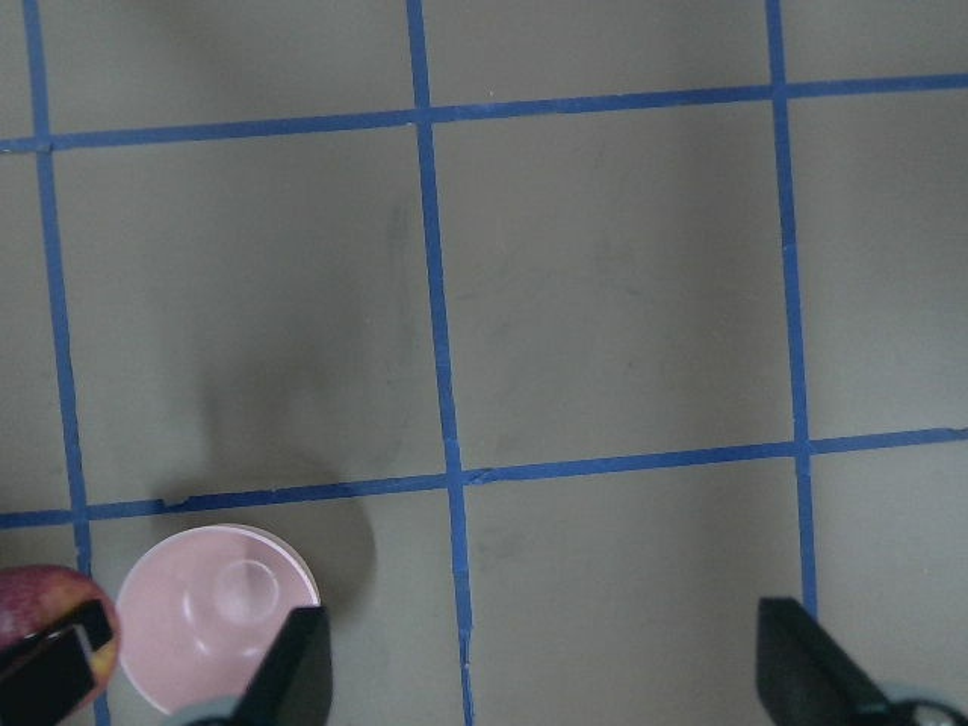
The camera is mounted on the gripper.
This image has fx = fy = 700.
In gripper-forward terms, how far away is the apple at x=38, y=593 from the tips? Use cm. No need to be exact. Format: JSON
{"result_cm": 17}
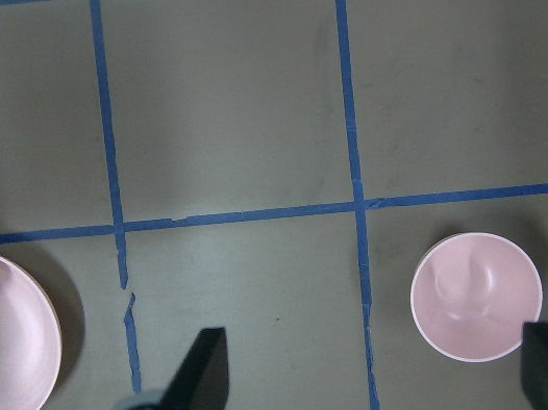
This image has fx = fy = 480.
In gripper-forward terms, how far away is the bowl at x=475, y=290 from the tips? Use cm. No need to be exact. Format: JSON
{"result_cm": 32}
